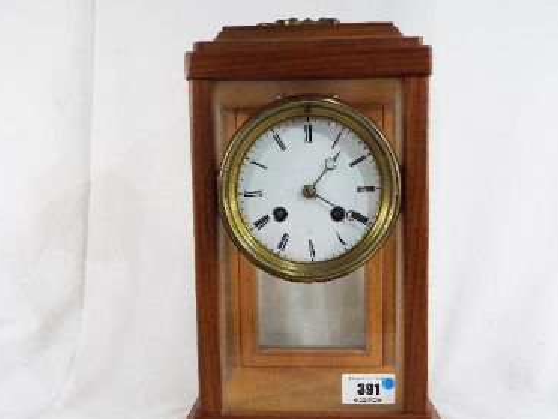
Before I pick it up, is the brass bezel wider than 0.09 m? Write 1 for yes and 0 for no.

1

Let me know the length of the clock top molding. Give it in meters.

0.173

